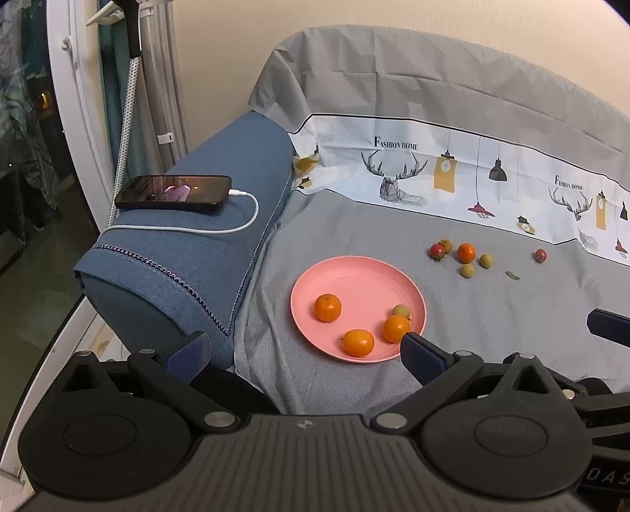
[request] From the camera's viewpoint, is the phone near (x=173, y=192) closer in than the printed cloth near (x=453, y=169)?
[reply] Yes.
[request] Please report the distance between the lens and the lone red fruit near (x=540, y=255).
[reply] 20.3 inches.
[request] What depth would a depth sensor at the camera report for the blue sofa armrest near (x=197, y=244)?
[reply] 12.8 inches.
[request] For the spot at (x=245, y=124) and the pink plate near (x=354, y=284), which is farther from the camera?
[reply] The spot at (x=245, y=124).
[request] Would you say the spot at (x=410, y=505) or the small green leaf near (x=513, y=275) is farther from the camera?
[reply] The small green leaf near (x=513, y=275).
[request] Is the spot at (x=387, y=334) nearer to the point the photo was taken from than the spot at (x=395, y=441)?
[reply] No.
